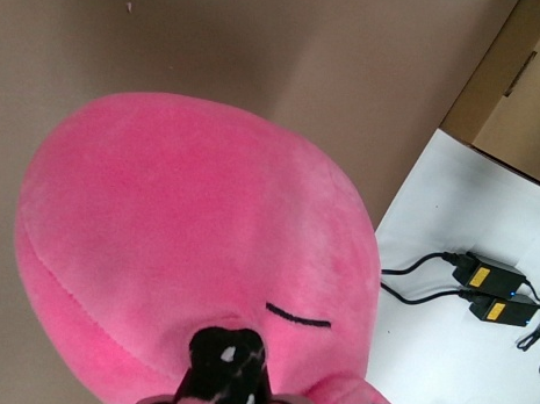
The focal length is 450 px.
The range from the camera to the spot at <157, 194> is 6.9 inches.
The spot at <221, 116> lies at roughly 8.1 inches from the camera.
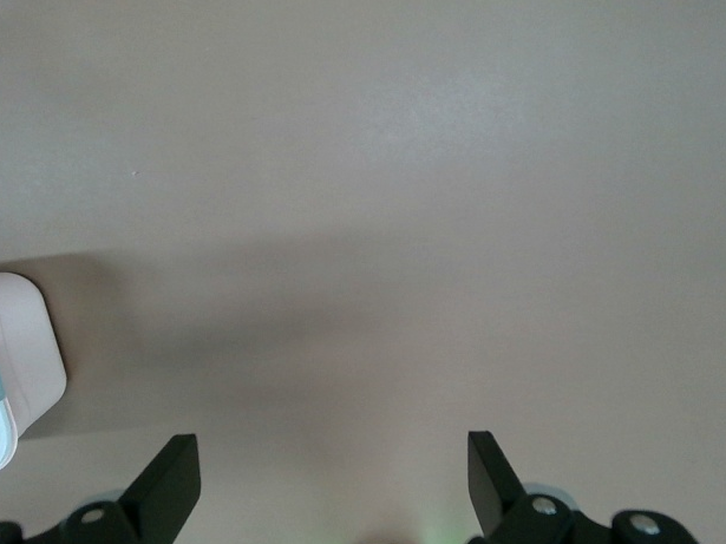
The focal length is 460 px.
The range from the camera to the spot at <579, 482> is 25.7 inches.
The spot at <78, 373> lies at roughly 25.1 inches from the camera.
